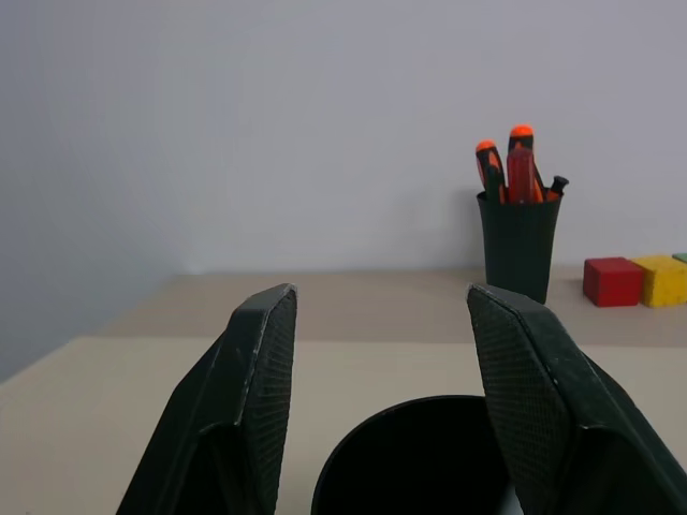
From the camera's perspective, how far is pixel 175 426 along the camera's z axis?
0.199ft

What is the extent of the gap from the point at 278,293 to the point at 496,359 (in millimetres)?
46

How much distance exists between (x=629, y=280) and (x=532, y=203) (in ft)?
0.434

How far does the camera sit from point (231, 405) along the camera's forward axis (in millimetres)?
61

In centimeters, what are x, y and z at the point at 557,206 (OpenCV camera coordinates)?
(21.5, -5.4, 42.8)

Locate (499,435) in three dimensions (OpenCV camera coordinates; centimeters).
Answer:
(3.1, 3.6, 8.6)

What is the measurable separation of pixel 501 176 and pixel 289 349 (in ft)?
1.318

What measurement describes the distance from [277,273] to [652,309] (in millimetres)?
461

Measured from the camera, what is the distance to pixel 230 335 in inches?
2.87

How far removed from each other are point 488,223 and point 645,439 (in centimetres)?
40.9

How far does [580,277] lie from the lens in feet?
1.686

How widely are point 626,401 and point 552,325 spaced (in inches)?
0.61

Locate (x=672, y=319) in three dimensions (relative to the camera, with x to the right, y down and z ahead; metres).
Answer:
(0.313, 0.057, 0.403)

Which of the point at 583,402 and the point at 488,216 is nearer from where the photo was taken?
the point at 583,402

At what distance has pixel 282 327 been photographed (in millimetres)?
86

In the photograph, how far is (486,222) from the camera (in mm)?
451

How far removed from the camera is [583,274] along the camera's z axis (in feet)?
1.711

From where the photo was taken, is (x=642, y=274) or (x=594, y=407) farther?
(x=642, y=274)

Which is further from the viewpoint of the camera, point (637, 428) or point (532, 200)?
point (532, 200)

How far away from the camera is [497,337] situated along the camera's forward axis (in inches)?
3.28

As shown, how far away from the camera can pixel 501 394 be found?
0.083m
